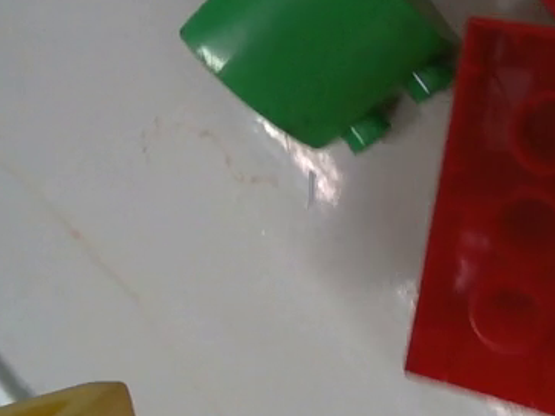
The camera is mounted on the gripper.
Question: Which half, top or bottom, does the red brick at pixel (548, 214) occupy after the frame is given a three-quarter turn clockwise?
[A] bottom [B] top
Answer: B

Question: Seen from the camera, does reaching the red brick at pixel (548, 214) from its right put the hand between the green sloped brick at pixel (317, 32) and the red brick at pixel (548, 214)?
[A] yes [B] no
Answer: B

